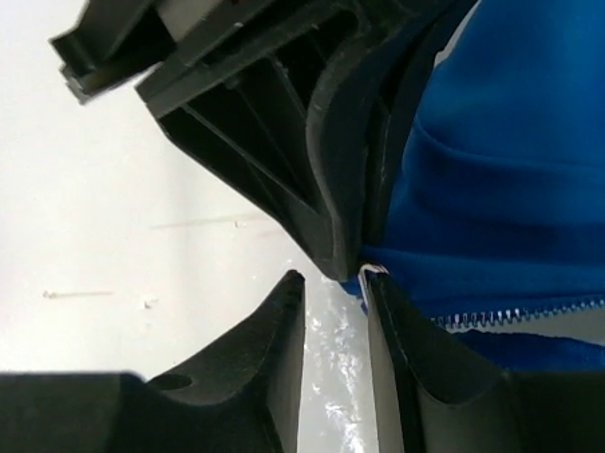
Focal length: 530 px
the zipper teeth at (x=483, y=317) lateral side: right
